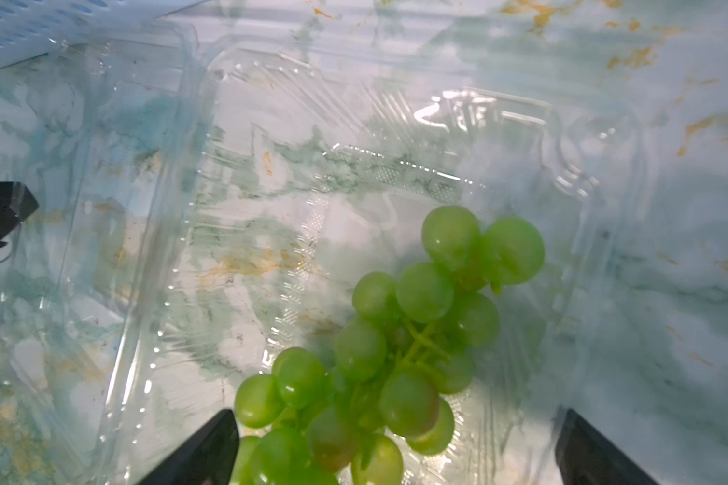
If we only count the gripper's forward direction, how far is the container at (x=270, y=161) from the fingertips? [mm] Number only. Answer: 101
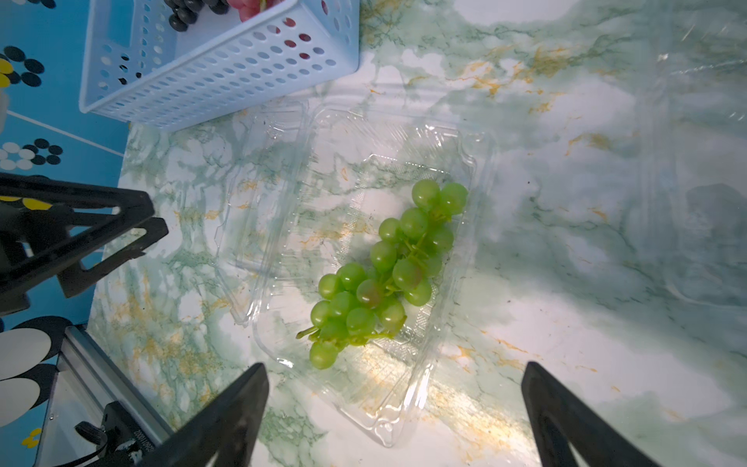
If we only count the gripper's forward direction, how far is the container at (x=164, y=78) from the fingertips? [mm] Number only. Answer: 207
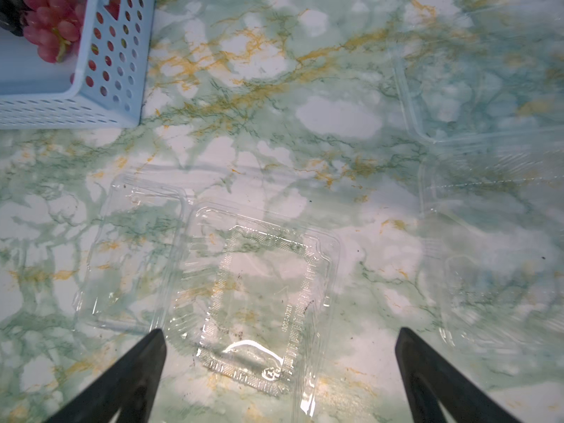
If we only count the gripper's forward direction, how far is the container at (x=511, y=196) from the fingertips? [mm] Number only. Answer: 129
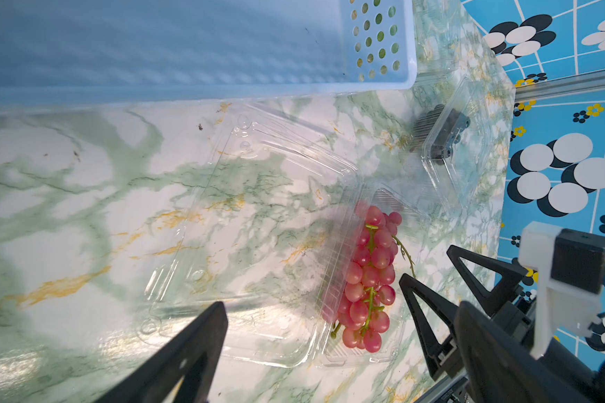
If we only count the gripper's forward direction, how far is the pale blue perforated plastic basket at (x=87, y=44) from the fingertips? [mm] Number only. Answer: 102
